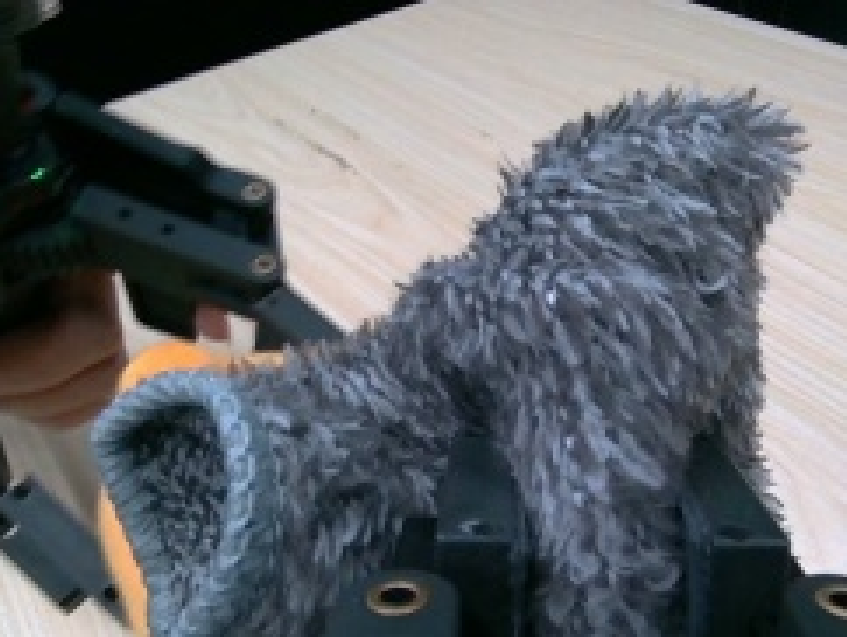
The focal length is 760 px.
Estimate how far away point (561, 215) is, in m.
0.089
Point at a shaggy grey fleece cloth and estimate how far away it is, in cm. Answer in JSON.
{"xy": [561, 341], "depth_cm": 8.4}
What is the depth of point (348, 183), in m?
0.426
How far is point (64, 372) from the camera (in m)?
0.210
